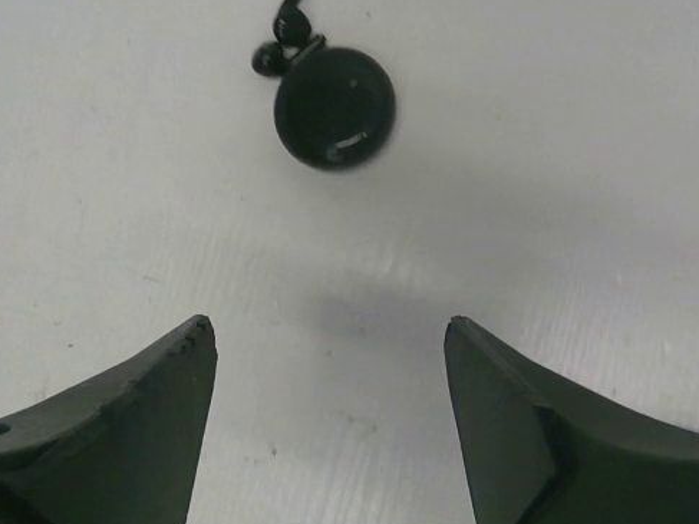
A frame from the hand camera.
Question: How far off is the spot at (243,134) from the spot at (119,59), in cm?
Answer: 7.2 centimeters.

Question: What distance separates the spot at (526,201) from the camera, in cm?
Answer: 21.9 centimeters.

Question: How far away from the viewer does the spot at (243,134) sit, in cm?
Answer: 24.2 centimeters.

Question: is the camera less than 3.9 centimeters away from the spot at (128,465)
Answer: Nope.

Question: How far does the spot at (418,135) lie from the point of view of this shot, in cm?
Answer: 22.8 centimeters.

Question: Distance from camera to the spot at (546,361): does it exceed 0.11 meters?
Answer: Yep.

